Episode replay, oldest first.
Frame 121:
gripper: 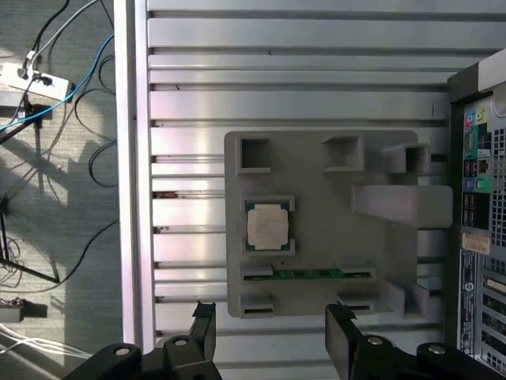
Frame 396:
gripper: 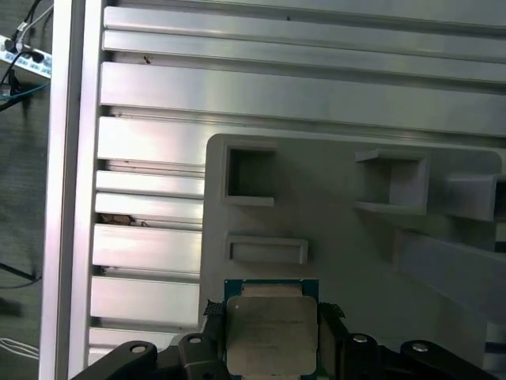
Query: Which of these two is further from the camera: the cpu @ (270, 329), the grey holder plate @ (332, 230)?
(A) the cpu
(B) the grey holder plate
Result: (B)
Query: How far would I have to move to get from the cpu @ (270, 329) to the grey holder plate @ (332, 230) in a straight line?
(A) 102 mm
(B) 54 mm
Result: (A)
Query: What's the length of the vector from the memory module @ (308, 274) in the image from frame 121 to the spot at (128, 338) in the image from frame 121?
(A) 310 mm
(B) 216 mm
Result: (B)
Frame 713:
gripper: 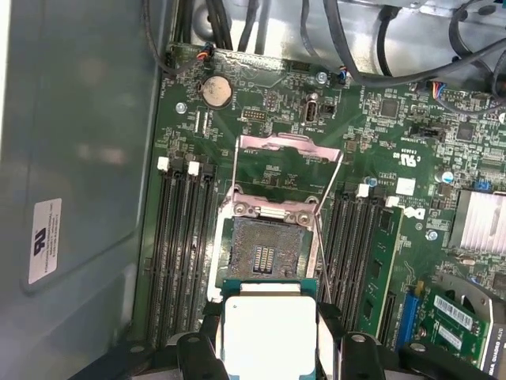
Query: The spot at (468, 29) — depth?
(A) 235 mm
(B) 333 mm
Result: (A)
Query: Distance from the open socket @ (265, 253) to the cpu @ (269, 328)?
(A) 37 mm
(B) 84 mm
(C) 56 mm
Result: (B)
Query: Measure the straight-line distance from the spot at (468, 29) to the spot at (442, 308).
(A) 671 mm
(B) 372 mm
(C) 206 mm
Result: (C)
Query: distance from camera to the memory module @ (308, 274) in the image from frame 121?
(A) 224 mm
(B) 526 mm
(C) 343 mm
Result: (C)
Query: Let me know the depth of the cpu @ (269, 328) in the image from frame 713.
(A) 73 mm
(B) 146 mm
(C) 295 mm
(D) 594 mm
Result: (B)
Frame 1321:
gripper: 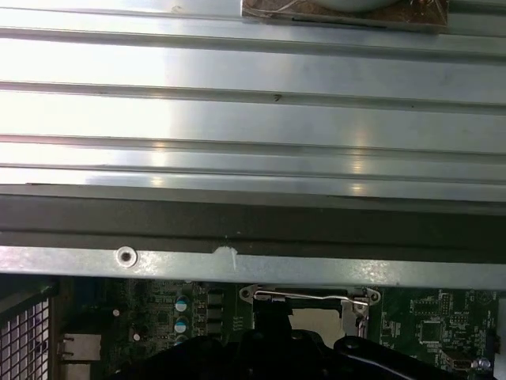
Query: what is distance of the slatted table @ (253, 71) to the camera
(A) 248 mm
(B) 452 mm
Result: (A)
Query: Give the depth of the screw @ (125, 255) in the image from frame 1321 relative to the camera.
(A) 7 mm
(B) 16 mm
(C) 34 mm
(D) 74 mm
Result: (D)
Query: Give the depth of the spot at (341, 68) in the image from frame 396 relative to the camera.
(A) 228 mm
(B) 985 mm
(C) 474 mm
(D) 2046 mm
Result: (A)
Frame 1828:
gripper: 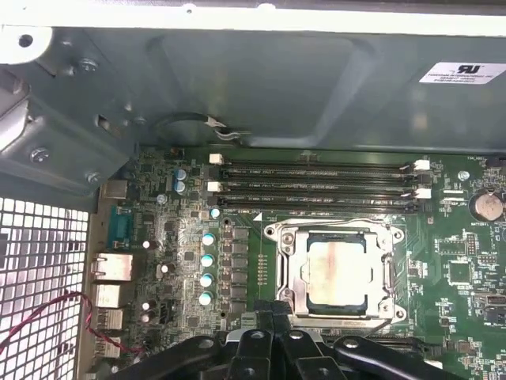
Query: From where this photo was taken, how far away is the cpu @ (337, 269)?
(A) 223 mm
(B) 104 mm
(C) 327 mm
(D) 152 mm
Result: (A)
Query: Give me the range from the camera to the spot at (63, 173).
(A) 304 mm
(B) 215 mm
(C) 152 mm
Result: (C)
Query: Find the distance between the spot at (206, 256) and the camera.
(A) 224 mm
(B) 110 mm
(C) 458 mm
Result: (A)
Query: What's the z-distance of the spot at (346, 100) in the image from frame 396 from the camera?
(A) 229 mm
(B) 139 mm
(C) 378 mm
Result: (A)
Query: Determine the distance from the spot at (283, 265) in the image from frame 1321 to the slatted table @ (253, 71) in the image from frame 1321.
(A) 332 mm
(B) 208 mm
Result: (B)
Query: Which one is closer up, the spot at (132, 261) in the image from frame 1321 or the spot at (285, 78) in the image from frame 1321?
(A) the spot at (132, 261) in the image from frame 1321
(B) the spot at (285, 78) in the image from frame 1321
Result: (A)
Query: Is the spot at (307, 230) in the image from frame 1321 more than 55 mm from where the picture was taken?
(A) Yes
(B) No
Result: (A)
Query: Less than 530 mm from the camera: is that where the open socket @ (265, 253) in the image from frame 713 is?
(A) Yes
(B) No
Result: (A)
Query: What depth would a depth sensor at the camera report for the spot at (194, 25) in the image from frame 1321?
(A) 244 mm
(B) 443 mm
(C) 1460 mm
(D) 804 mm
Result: (A)
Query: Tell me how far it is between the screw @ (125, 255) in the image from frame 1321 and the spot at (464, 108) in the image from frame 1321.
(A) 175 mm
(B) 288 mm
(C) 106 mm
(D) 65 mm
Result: (B)
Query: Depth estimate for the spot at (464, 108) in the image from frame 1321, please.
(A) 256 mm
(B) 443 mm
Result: (A)
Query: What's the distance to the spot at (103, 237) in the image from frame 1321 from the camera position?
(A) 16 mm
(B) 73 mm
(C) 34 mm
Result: (B)
